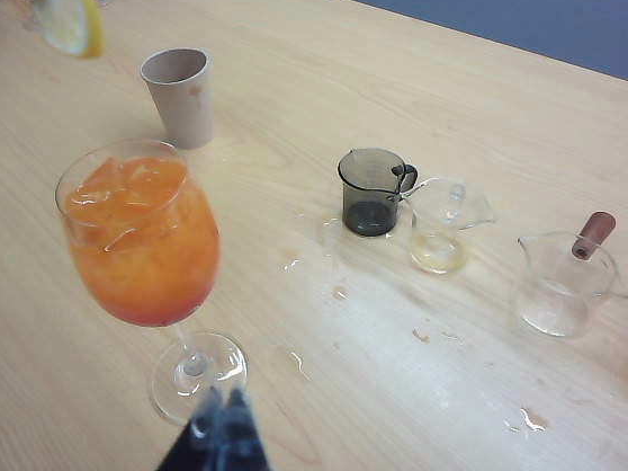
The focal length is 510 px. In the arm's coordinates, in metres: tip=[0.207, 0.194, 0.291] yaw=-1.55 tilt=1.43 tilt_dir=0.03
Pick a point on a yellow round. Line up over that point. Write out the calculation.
Yellow round: at (65, 1)
Where the gripper would land: below the picture
Gap right in the picture ≈ -0.077 m
Gap up in the picture ≈ 0.160 m
Picture right, in the arm's axes = (cos(yaw), sin(yaw)) = (cos(-1.55), sin(-1.55)) = (0.021, -1.000)
Picture up, in the arm's axes = (-sin(yaw), cos(yaw)) = (1.000, 0.021)
Move = gap right · picture right + gap up · picture up = -0.077 · (0.021, -1.000) + 0.160 · (1.000, 0.021) = (0.158, 0.080) m
Target = tip + move = (0.207, 0.194) + (0.158, 0.080) = (0.365, 0.274) m
Distance to move = √(0.158² + 0.080²) = 0.177 m
Lined up to begin with (within 0.02 m)? 0.177 ≥ 0.02, so no
